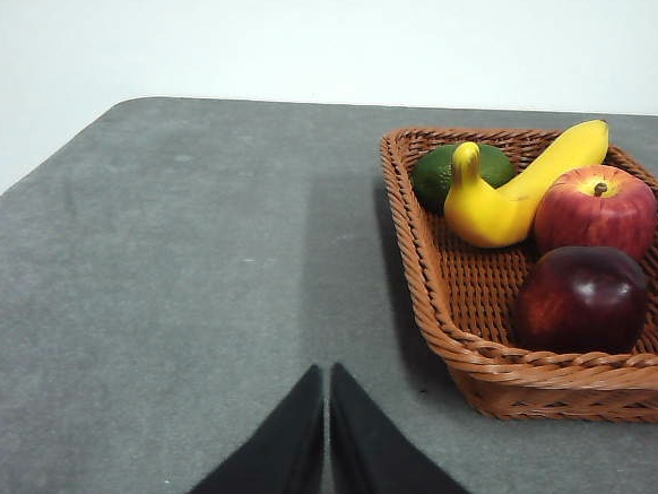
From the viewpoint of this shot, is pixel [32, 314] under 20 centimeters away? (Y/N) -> N
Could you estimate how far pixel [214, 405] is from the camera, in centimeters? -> 26.0
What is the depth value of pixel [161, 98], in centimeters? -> 70.1
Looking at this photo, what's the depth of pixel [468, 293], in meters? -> 0.334
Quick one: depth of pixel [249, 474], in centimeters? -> 7.6
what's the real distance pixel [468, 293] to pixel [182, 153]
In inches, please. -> 13.5
